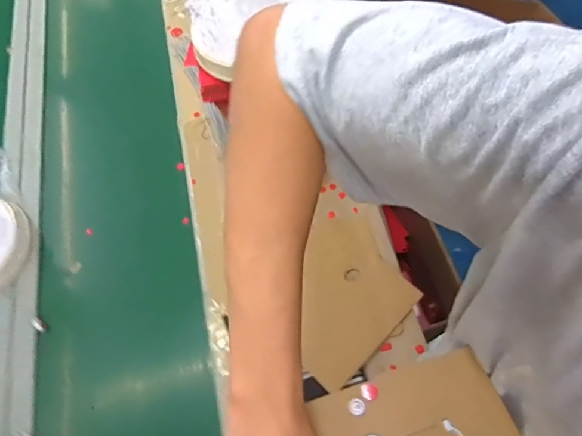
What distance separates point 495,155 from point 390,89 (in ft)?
0.200

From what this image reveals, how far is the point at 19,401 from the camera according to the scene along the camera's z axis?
723mm

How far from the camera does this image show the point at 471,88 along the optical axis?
0.183 meters

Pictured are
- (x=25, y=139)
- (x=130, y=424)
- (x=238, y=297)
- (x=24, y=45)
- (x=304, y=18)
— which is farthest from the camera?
(x=24, y=45)

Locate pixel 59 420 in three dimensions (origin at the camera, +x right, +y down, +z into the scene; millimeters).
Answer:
(-402, 354, 750)

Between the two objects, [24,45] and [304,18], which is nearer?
[304,18]

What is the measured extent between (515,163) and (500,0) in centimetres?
139.1

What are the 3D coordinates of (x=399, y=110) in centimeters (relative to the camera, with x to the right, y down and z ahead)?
(5.4, -5.3, 21.2)

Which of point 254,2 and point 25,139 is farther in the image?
point 25,139

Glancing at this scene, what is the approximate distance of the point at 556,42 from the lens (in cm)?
16.9

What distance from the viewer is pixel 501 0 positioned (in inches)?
50.79

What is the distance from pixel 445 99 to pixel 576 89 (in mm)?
53

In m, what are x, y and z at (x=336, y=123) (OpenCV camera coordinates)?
(0.026, -0.053, 0.242)

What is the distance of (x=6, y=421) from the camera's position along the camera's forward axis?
0.703 meters

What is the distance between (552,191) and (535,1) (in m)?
1.401

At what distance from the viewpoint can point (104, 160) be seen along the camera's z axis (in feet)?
3.415

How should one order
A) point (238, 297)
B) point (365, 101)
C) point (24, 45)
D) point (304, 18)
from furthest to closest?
1. point (24, 45)
2. point (238, 297)
3. point (304, 18)
4. point (365, 101)

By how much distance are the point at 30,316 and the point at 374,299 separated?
0.621 metres

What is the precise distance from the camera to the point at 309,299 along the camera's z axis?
2.288 ft

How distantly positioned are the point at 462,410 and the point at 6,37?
1338mm

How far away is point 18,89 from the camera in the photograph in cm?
103.4

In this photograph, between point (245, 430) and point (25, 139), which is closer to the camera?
point (245, 430)

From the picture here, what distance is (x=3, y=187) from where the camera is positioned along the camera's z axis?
898 millimetres
